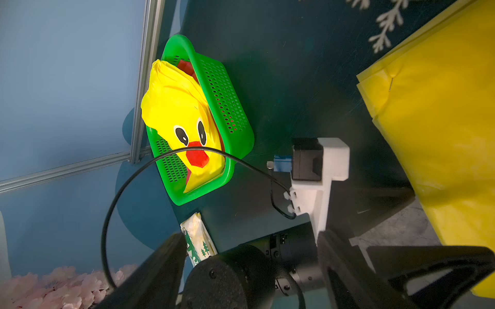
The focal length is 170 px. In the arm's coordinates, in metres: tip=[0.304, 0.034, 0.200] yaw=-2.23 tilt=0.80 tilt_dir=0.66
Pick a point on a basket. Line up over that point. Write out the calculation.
Basket: at (229, 116)
Going straight down, the gripper lands at: (315, 191)
Error right in the picture ≈ -0.191 m
Error up in the picture ≈ 0.041 m
Picture right, in the arm's axes = (cos(yaw), sin(yaw)) = (cos(-2.23), sin(-2.23)) = (-0.612, -0.790)
Picture up, in the arm's axes = (-sin(yaw), cos(yaw)) = (0.790, -0.612)
Move = error right · picture right + error up · picture up = -0.191 · (-0.612, -0.790) + 0.041 · (0.790, -0.612) = (0.149, 0.126) m
Target = tip + move = (0.304, 0.034) + (0.149, 0.126) = (0.453, 0.160) m
Distance to move = √(0.149² + 0.126²) = 0.195 m
Lined up before moving (within 0.02 m)? 0.195 ≥ 0.02, so no
